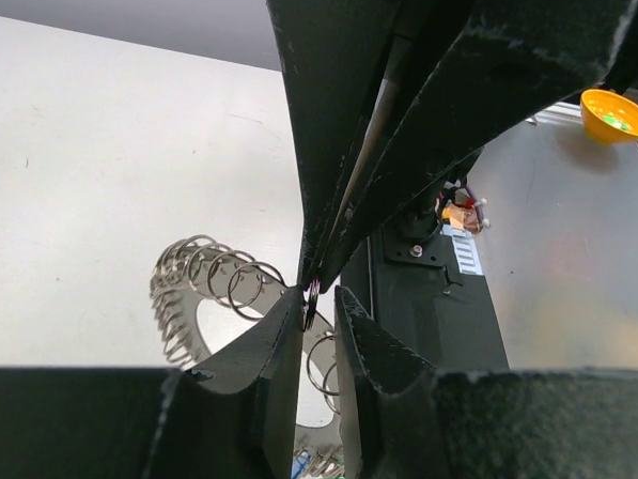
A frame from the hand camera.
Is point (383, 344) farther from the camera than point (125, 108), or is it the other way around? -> Point (125, 108) is farther.
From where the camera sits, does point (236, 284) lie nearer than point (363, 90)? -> No.
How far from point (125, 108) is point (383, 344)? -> ~55.0 centimeters
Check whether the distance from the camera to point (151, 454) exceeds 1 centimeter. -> Yes.
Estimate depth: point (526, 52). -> I'd say 6.5 centimeters.
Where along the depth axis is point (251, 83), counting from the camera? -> Roughly 62.5 centimeters.
